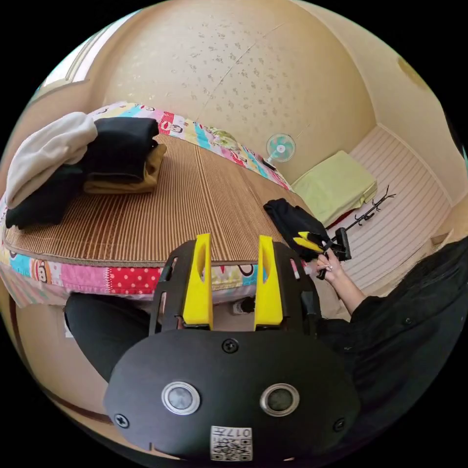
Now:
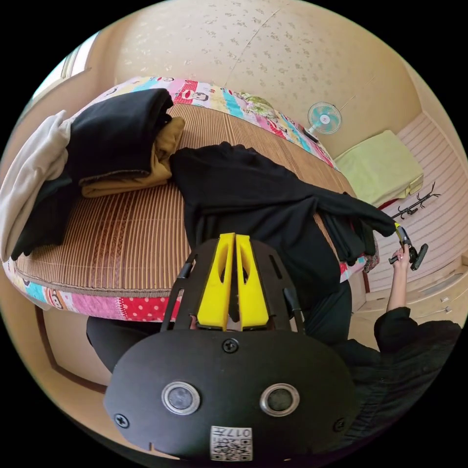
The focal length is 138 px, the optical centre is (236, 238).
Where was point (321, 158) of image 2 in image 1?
[277, 182]
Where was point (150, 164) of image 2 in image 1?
[143, 174]
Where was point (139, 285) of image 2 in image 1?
[127, 257]
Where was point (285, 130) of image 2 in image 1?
[245, 160]
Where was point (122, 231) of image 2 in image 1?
[115, 219]
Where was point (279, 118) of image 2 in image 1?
[241, 150]
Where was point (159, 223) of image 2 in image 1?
[146, 216]
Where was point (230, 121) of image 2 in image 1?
[199, 151]
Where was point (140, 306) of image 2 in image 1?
[125, 276]
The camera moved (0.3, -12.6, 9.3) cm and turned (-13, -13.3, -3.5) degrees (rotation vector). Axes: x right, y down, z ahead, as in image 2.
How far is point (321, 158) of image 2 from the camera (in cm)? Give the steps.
Match in image 1: (277, 182)
Lens distortion: too large to triangulate
Estimated depth ≈ 102.8 cm
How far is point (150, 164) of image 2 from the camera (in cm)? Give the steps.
Match in image 1: (143, 174)
Lens distortion: too large to triangulate
Estimated depth ≈ 26.1 cm
